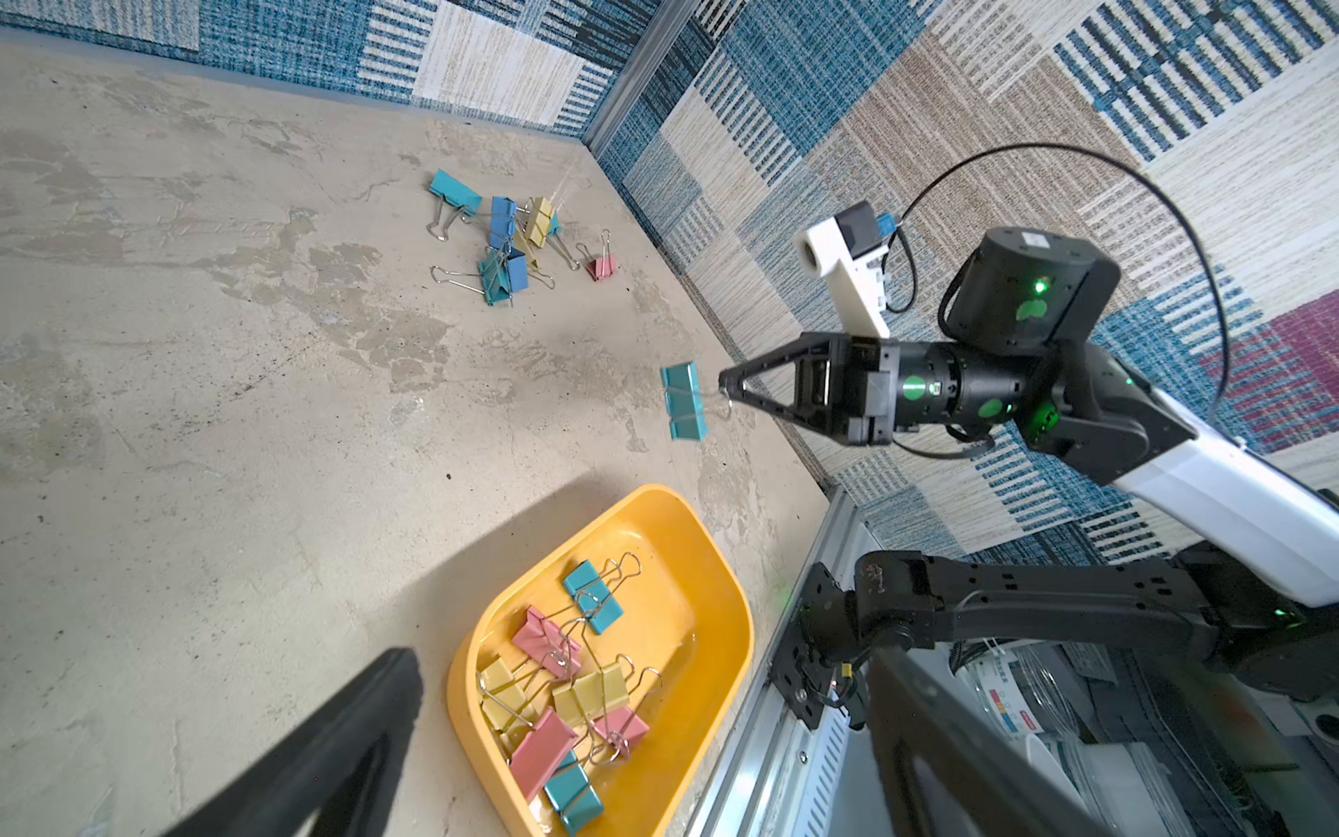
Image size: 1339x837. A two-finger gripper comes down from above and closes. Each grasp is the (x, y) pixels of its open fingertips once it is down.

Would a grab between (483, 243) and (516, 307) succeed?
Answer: Yes

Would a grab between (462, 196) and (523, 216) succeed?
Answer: No

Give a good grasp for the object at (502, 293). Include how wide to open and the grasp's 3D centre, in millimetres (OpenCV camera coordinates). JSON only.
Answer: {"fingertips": [[476, 243], [536, 299]], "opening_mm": 80, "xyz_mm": [-152, -135, 506]}

